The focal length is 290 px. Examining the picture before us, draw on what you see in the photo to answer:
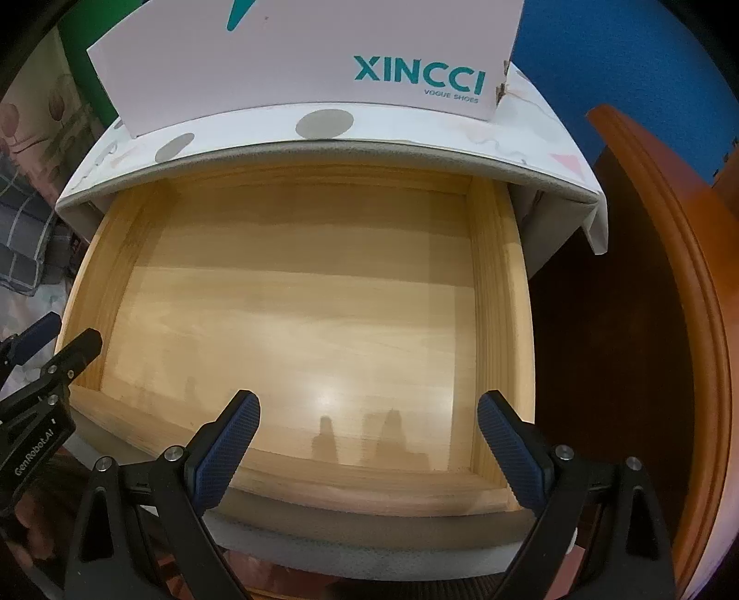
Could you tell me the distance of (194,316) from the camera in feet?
0.858

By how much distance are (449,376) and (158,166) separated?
297 millimetres

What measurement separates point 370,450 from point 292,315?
0.145 meters

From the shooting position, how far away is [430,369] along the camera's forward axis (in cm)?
25.8

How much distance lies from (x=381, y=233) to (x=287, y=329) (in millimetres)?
137

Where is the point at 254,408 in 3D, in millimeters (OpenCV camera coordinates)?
(-49, 37, 101)

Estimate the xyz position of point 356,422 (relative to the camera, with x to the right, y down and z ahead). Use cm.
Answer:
(-2.0, 9.6, 24.3)

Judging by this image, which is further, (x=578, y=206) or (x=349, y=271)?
(x=349, y=271)

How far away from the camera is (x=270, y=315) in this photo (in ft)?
0.877

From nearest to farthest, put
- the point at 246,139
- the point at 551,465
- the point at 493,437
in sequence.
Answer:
1. the point at 551,465
2. the point at 493,437
3. the point at 246,139

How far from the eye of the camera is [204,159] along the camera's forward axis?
14.0 centimetres

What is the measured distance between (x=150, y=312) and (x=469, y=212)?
38.6cm

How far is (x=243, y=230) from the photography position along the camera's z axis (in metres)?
0.292

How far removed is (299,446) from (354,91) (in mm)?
285

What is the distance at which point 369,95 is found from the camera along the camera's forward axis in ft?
0.495

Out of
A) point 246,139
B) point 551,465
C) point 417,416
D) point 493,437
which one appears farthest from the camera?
point 417,416

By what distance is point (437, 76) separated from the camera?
0.434 ft

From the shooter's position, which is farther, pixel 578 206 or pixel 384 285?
pixel 384 285

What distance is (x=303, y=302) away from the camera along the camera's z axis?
0.273m

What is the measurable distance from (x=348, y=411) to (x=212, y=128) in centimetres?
25.7

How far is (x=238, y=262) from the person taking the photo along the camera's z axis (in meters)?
0.281

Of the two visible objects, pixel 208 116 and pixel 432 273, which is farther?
pixel 432 273

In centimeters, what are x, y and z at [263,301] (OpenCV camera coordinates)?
(-11.6, -1.2, 27.1)
